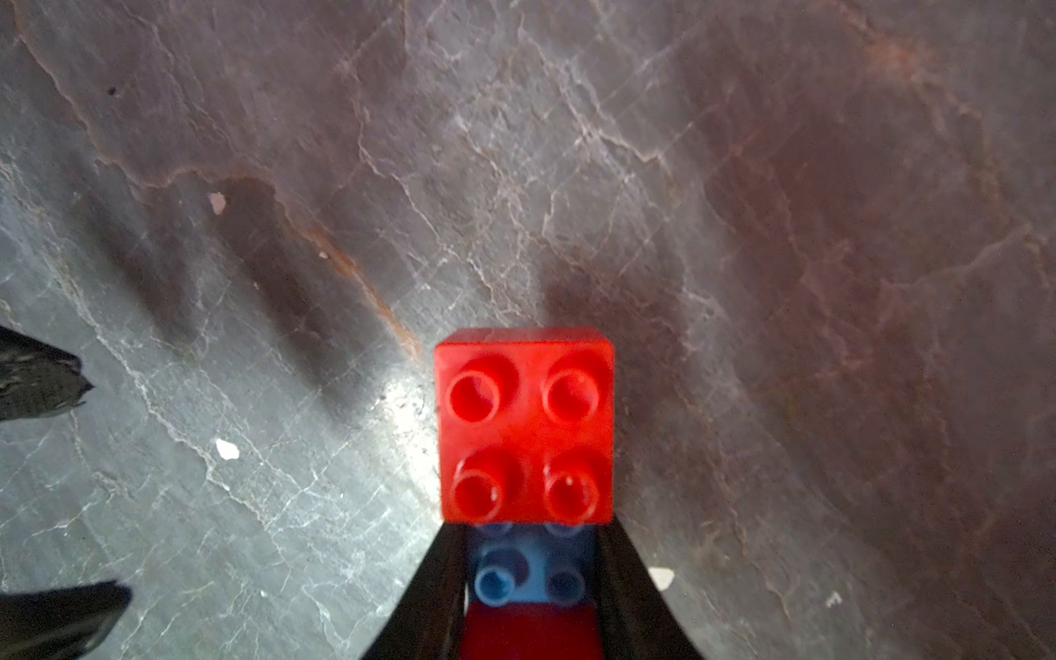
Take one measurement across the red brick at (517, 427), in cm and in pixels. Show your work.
True size ~ 3.2 cm
Opposite edges: (437, 428), (613, 427)
Size in pixels = sqrt((613 - 437)**2 + (428 - 427)**2) = 176 px
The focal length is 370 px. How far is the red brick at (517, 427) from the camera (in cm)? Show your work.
Depth = focal length * true size / size in pixels = 370 * 3.2 / 176 = 6.7 cm
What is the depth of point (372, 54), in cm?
11.5
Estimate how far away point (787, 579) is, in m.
0.129
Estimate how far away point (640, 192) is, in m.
0.116
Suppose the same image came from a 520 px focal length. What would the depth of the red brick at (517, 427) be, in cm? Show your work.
Depth = focal length * true size / size in pixels = 520 * 3.2 / 176 = 9.5 cm
